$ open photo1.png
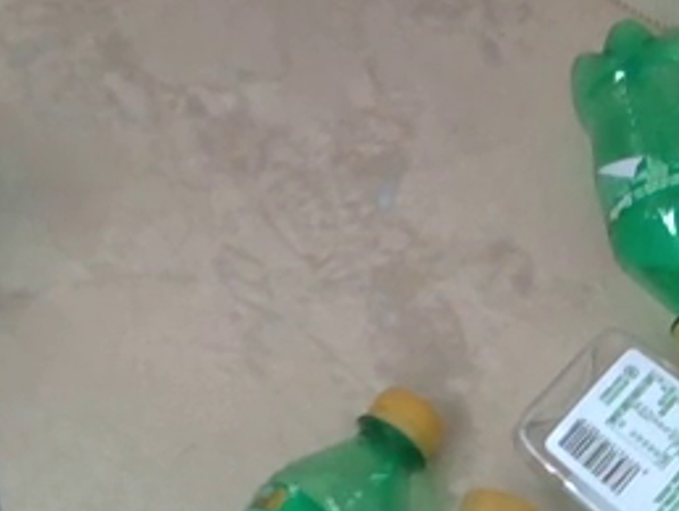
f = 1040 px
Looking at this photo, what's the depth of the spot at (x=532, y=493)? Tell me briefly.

The distance between the lens and the spot at (x=532, y=493) is 0.418 m.

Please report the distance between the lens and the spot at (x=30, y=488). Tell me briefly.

From the viewpoint of this photo, the spot at (x=30, y=488) is 0.470 m away.

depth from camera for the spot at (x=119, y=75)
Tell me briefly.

From the lens, the spot at (x=119, y=75) is about 0.592 m away.

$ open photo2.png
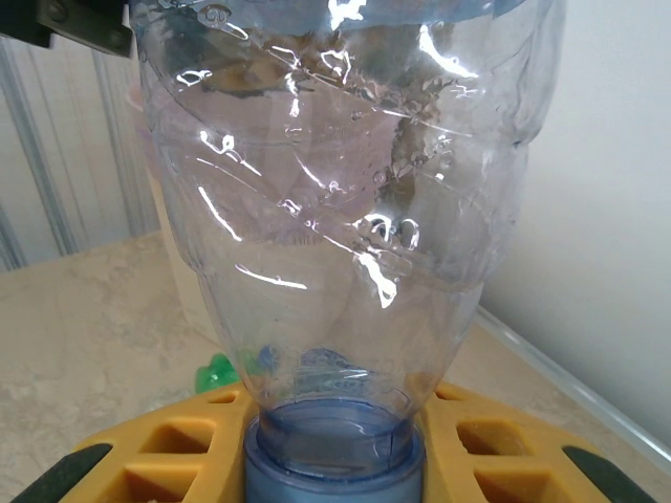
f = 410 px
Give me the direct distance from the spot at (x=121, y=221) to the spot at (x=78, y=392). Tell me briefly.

A string stretched from the spot at (x=121, y=221) to the spot at (x=78, y=392) would measure 0.360 m.

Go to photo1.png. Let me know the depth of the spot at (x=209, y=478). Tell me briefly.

In camera coordinates, the spot at (x=209, y=478) has a depth of 0.453 m.

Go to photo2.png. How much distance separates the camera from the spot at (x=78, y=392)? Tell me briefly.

Looking through the camera, the spot at (x=78, y=392) is about 0.460 m away.

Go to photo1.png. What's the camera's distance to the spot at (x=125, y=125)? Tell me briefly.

The spot at (x=125, y=125) has a depth from the camera of 0.571 m.

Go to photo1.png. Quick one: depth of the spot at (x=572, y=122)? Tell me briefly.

Looking through the camera, the spot at (x=572, y=122) is about 0.506 m away.

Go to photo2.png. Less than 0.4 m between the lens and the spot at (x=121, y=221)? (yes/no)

No.

